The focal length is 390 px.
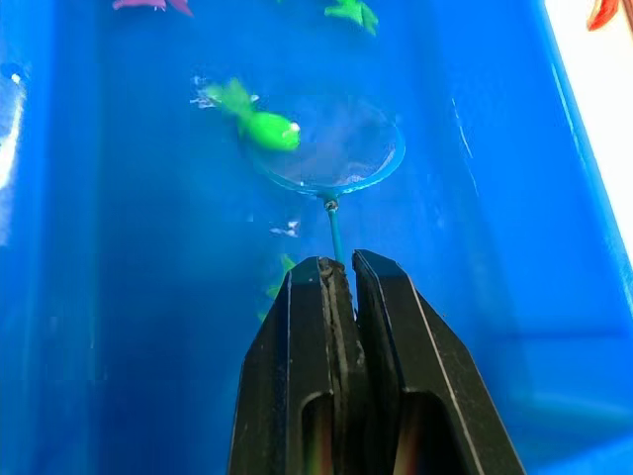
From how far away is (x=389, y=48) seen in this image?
182 mm

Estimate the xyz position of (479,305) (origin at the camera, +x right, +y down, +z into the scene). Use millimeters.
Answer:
(67, 29, 159)

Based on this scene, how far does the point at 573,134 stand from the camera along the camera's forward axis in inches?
5.53

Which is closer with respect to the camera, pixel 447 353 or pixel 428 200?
pixel 447 353

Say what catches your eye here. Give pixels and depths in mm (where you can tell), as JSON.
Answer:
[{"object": "net", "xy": [330, 149]}, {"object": "green fish", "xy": [254, 122], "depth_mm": 151}]

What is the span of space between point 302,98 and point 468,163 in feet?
0.26

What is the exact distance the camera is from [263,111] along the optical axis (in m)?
0.16

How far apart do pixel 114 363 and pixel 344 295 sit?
0.08m

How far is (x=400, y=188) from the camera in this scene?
0.17 meters

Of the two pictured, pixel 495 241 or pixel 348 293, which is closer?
pixel 348 293

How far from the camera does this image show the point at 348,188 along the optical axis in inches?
5.71

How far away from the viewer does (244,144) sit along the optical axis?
15.6 cm

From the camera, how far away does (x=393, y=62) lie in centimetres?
18.1

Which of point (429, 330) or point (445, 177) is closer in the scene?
point (429, 330)

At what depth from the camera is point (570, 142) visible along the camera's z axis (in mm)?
141

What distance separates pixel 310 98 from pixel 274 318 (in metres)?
0.12

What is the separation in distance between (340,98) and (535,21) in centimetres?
8.1

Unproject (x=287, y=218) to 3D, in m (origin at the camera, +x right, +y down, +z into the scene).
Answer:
(-0.011, -0.006, 0.150)
